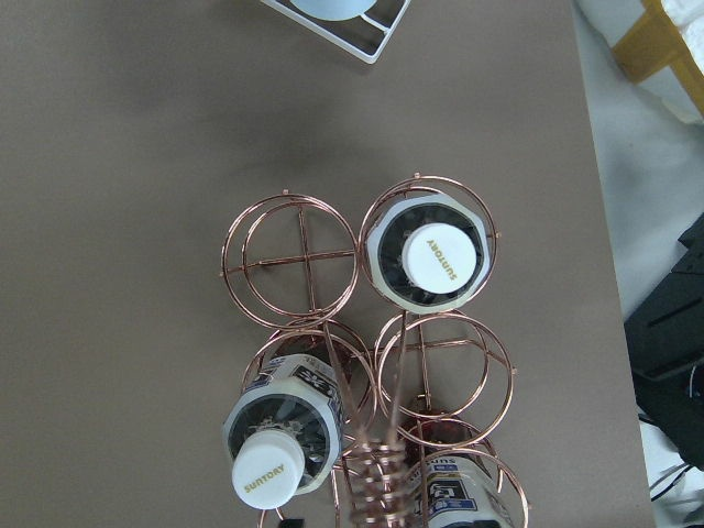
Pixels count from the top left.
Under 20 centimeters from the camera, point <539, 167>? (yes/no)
No
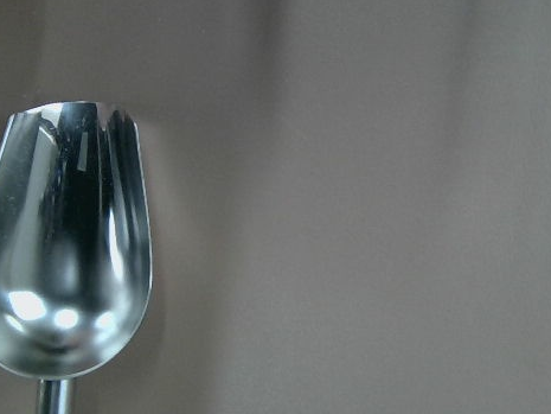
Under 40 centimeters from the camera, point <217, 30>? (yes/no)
Yes
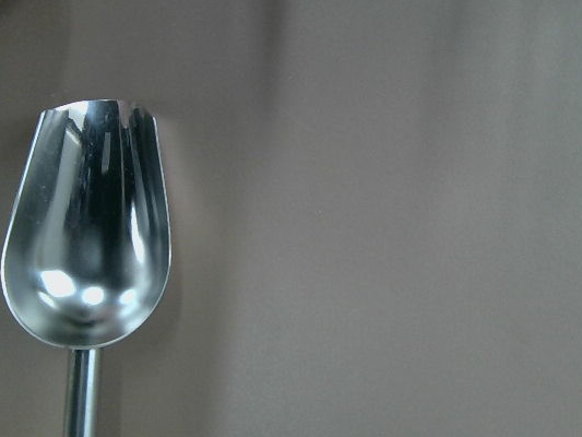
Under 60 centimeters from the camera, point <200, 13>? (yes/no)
Yes
